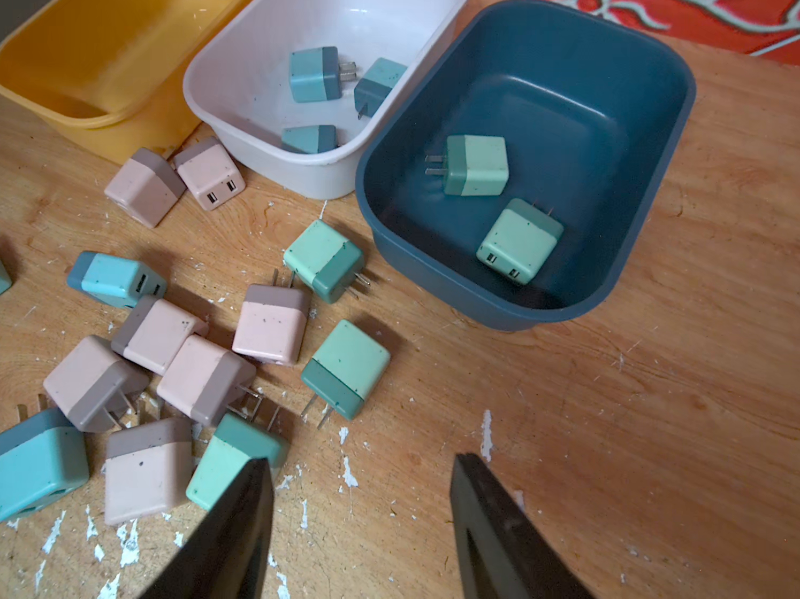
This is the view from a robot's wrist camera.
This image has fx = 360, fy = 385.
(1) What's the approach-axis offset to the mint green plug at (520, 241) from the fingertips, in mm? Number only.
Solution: 169
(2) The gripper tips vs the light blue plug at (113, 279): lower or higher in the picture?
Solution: Lower.
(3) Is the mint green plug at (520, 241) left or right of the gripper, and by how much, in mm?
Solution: right by 108
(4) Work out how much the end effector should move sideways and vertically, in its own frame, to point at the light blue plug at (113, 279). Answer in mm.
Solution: left by 167; down by 25
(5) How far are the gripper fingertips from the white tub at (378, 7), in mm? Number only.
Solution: 433
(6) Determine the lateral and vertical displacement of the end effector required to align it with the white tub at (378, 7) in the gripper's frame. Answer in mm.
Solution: right by 15; up by 151
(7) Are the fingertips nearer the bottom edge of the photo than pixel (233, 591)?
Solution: No.
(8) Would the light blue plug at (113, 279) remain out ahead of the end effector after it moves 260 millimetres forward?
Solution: No.
